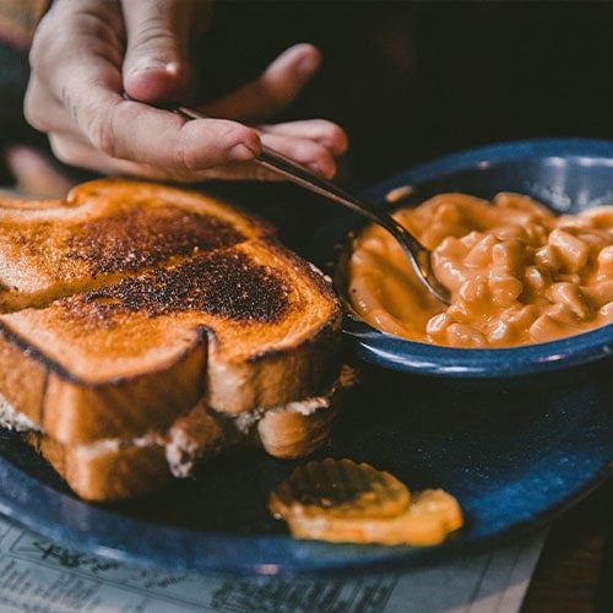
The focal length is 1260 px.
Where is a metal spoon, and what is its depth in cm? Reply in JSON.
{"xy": [352, 204], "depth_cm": 44.3}
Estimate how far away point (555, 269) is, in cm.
41.4
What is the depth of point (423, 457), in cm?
38.6
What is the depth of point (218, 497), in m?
0.373
